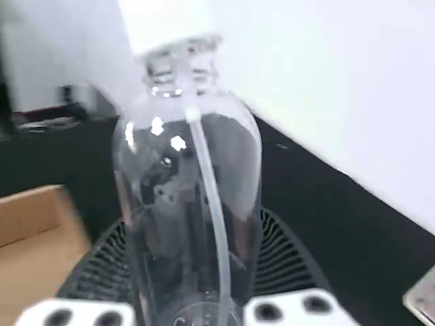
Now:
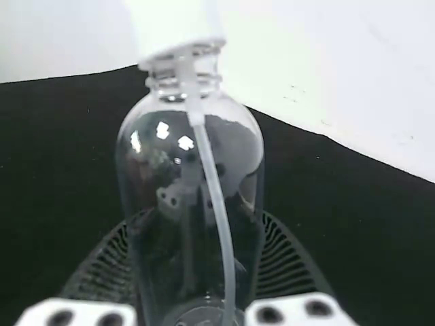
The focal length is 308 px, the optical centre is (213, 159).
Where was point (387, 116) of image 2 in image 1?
[396, 169]
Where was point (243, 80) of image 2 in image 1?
[290, 119]
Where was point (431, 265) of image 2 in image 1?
[389, 285]
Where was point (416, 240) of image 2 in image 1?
[385, 267]
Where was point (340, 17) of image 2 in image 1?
[369, 92]
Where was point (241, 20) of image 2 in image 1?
[294, 76]
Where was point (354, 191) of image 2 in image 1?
[354, 227]
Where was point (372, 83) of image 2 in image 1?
[388, 143]
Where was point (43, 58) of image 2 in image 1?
[129, 66]
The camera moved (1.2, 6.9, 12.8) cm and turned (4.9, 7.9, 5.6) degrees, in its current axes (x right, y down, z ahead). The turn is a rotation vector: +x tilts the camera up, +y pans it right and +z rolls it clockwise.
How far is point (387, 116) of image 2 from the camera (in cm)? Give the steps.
Same point in image 1: (396, 169)
Lens distortion: small
Without the rotation = (396, 169) rotated by (-4.9, -7.9, -5.6) degrees = (345, 179)
Parallax in y = 179 - 116 = 63 px
Pixels from centre = 179 - 159 = 20 px
Depth = (focal length * move down - pixels from centre * move ahead) / parallax = (308 * 6.9 - 20 * 12.8) / 63 = (2125.2 - 256) / 63 = 1869.2 / 63 = 29.7 cm
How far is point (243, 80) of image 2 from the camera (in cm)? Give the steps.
Same point in image 1: (290, 119)
Lens distortion: small
Without the rotation = (290, 119) rotated by (-4.9, -7.9, -5.6) degrees = (243, 141)
Parallax in y = 141 - 80 = 61 px
Pixels from centre = 141 - 159 = -18 px
Depth = (focal length * move down - pixels from centre * move ahead) / parallax = (308 * 6.9 - (-18) * 12.8) / 61 = (2125.2 - (-230.4)) / 61 = 2355.6 / 61 = 38.6 cm
